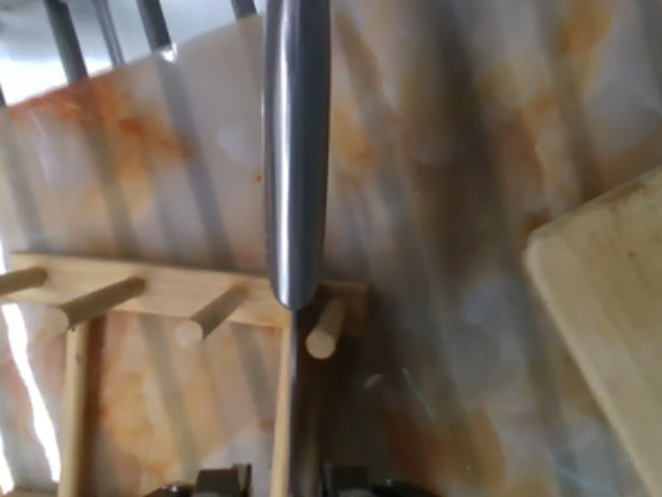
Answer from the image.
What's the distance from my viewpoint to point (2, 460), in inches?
14.2 in or so.
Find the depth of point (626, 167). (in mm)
Maybe 335 mm.
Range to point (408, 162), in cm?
Somewhere near 34.0 cm.
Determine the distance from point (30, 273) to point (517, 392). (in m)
~0.214 m
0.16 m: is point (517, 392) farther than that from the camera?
Yes
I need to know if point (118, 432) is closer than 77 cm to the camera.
Yes
